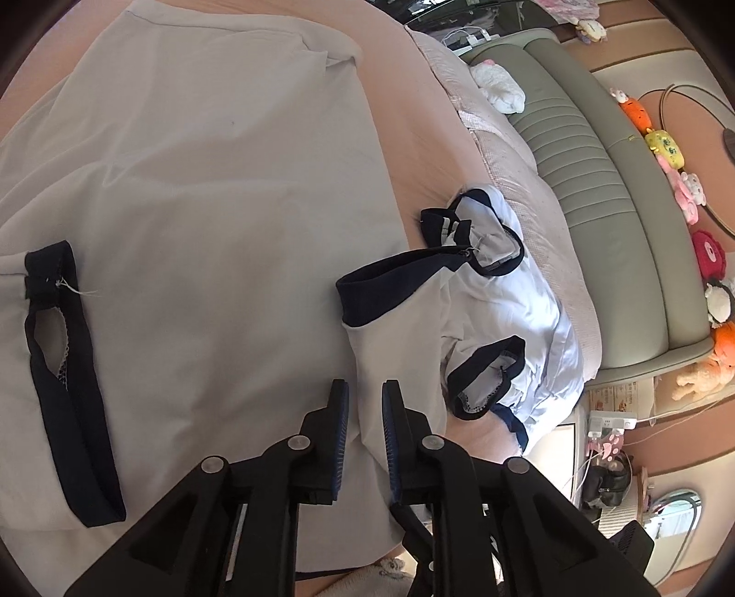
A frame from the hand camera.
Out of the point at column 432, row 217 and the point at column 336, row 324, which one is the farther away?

the point at column 432, row 217

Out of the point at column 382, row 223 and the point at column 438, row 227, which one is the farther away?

the point at column 438, row 227

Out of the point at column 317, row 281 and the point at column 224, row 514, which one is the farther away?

the point at column 317, row 281

